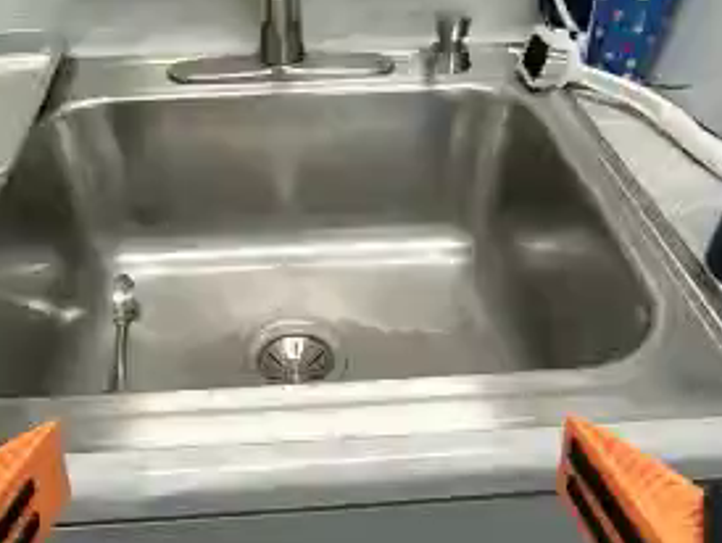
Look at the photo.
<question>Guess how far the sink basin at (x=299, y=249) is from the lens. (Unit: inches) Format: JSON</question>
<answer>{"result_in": 31.3}</answer>
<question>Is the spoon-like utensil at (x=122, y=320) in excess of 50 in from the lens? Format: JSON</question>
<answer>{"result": false}</answer>
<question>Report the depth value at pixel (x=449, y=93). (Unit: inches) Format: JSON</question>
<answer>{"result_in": 28.4}</answer>
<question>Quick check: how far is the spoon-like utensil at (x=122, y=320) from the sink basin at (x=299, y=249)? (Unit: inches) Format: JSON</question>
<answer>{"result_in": 9.1}</answer>
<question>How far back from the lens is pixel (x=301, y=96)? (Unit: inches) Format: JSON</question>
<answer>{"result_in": 27.7}</answer>
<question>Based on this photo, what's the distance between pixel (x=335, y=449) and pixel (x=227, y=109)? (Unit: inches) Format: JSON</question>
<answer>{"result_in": 18.0}</answer>
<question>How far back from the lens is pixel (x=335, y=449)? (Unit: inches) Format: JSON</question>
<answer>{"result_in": 14.6}</answer>
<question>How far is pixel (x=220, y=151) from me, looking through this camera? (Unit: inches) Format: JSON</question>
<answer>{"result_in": 28.6}</answer>
